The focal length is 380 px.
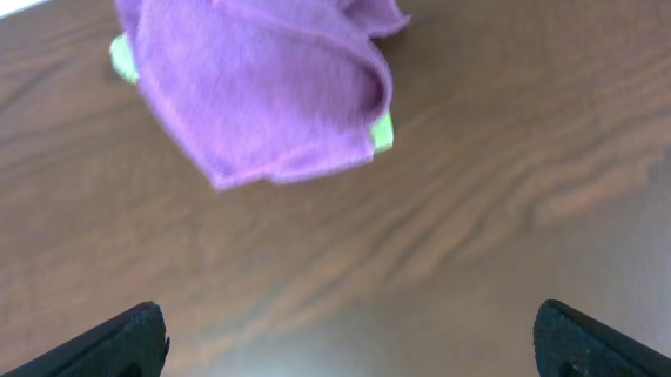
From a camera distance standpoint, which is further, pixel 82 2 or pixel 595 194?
pixel 82 2

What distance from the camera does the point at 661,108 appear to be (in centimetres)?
30.0

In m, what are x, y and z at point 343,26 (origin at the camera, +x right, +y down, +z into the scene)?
(0.006, -0.107, 0.252)

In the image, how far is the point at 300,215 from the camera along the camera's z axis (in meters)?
0.30

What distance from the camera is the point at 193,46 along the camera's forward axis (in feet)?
0.83

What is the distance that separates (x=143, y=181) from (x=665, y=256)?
0.42 meters

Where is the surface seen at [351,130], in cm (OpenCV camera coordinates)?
(1.1, -3.9, 25.7)

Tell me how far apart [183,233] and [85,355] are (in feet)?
0.83

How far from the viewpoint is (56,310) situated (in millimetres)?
306

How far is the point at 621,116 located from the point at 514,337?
19.7cm

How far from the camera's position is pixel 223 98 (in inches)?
10.27

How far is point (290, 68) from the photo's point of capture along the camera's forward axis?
25.3cm

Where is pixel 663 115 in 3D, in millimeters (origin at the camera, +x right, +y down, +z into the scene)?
(264, -59, 299)

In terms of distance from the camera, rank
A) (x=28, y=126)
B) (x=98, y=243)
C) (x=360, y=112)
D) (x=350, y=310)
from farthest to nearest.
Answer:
(x=28, y=126) > (x=98, y=243) > (x=350, y=310) > (x=360, y=112)

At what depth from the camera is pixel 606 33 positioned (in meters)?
0.31

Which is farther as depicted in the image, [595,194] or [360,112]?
[595,194]

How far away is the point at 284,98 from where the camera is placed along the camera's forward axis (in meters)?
0.26

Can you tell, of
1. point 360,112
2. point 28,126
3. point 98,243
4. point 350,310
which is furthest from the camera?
point 28,126

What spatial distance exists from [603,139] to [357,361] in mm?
261

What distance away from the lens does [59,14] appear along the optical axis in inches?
13.81

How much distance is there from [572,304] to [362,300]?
159 millimetres

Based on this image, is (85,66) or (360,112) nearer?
(360,112)

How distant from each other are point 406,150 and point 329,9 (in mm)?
120
